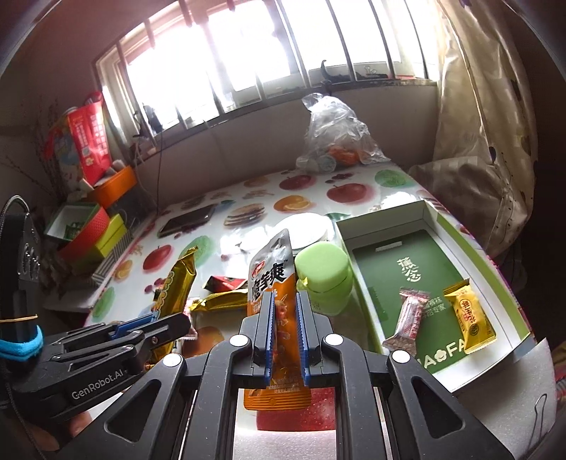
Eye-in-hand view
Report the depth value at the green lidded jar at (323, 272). Relative to the camera, the green lidded jar at (323, 272) sits at a depth of 19.4 cm.
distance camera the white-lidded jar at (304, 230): The scene depth at the white-lidded jar at (304, 230) is 25.7 cm.
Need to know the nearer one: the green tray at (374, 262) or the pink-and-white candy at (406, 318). Comparing the green tray at (374, 262) and the pink-and-white candy at (406, 318), the smaller distance from the camera belongs to the pink-and-white candy.
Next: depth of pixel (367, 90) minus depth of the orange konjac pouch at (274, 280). Behind the orange konjac pouch at (274, 280), at a greater camera distance, sits pixel (367, 90), by 36.2 cm.
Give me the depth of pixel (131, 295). The distance between the lens and pixel (131, 295) is 35.4 cm.
